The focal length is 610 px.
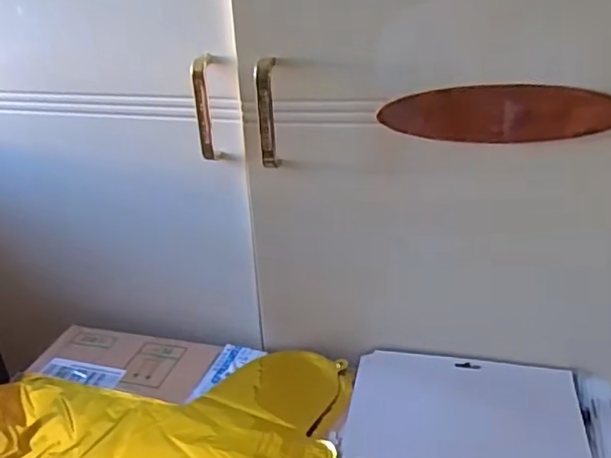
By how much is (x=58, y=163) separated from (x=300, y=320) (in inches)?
20.73

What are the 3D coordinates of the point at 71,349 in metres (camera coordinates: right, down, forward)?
(-0.286, 0.147, 0.719)

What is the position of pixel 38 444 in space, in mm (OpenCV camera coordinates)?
(-264, 213, 573)

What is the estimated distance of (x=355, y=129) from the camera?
653mm

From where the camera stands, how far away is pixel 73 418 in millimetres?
600

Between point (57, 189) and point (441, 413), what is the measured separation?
706 mm

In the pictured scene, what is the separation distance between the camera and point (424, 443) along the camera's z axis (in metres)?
0.561

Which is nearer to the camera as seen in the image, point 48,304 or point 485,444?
point 485,444

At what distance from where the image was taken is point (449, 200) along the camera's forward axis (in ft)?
2.261

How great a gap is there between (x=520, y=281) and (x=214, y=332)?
0.625 m

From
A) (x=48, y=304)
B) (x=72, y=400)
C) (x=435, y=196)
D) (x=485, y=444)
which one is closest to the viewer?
(x=485, y=444)

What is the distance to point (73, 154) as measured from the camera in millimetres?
976

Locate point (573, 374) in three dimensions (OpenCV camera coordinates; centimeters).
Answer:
(26.6, 14.7, 63.3)

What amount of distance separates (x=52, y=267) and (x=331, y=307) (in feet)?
1.835

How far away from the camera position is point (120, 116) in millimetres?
977

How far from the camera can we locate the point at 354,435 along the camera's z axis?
1.859ft

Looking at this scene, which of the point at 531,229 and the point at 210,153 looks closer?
the point at 210,153

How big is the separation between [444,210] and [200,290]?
551 mm

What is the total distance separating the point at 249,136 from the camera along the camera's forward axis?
610mm

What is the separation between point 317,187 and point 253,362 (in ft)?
0.686

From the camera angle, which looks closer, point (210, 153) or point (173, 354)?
point (210, 153)

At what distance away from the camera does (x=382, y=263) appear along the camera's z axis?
69.9 cm

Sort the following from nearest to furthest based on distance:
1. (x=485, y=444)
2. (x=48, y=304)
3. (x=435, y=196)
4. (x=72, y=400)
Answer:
1. (x=485, y=444)
2. (x=72, y=400)
3. (x=435, y=196)
4. (x=48, y=304)
